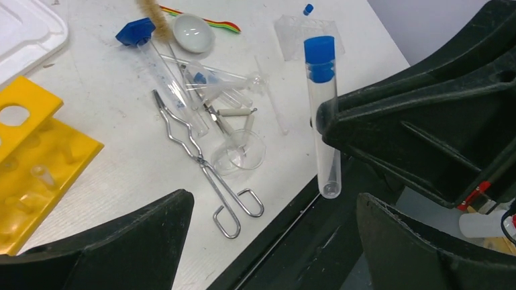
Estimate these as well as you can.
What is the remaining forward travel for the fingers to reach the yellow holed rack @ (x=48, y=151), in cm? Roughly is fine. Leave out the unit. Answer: 13
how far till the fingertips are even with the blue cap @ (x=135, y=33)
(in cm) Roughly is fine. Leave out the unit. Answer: 29
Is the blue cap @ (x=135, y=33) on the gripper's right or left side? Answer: left
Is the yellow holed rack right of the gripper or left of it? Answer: left
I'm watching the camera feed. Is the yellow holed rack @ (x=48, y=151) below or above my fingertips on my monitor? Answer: above
